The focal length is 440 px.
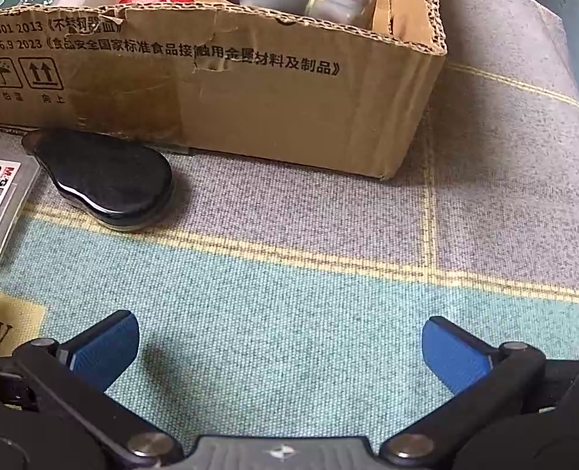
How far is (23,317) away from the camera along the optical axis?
0.157 m

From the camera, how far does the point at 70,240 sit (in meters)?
0.176

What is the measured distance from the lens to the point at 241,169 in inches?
7.93

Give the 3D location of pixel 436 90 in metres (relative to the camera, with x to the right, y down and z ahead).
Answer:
(0.089, -0.086, 0.245)

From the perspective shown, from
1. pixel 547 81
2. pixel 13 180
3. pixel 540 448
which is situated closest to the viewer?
pixel 540 448

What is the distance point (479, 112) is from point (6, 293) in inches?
10.53

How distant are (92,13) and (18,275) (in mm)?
113

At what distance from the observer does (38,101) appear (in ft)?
0.588

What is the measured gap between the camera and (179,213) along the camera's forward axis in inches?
7.41

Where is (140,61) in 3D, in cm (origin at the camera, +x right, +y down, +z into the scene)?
(-5.8, -6.7, 15.5)

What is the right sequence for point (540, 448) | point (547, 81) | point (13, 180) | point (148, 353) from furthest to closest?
point (547, 81), point (13, 180), point (148, 353), point (540, 448)

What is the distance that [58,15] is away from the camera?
0.452 feet

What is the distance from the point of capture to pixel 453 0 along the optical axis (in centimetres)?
31.0

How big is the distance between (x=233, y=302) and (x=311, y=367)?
3.9 centimetres

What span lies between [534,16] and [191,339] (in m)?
0.385

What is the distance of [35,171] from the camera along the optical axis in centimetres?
19.1

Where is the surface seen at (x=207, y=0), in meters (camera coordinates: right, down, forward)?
(-0.051, -0.145, 0.242)

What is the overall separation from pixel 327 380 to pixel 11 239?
0.151 m

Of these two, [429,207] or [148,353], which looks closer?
[148,353]

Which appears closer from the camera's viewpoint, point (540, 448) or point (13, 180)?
point (540, 448)

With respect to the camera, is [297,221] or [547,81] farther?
[547,81]

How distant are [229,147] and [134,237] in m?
0.058

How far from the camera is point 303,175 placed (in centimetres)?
20.3
